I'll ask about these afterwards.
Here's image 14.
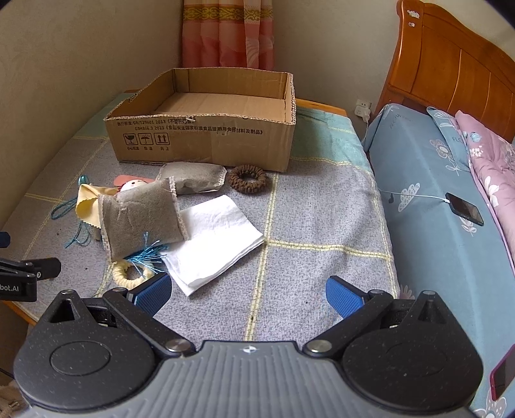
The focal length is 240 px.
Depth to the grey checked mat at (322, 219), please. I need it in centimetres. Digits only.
27.0
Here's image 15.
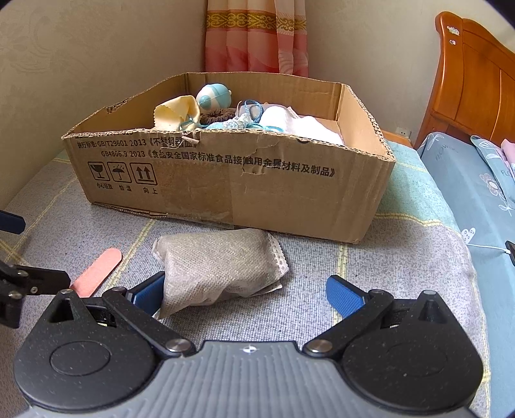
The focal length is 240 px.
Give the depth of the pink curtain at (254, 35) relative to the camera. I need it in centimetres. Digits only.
57.1
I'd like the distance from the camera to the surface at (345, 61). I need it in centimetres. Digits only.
83.6
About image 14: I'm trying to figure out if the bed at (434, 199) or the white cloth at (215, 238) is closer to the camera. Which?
white cloth
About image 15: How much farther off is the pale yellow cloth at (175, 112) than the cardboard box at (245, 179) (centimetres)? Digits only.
8.6
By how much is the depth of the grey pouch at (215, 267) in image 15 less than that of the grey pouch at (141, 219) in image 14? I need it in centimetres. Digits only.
7.4
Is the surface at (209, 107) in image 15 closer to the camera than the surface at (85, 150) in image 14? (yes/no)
Yes
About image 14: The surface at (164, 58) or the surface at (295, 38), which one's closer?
surface at (164, 58)
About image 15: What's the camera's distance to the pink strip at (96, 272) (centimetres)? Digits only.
14.9
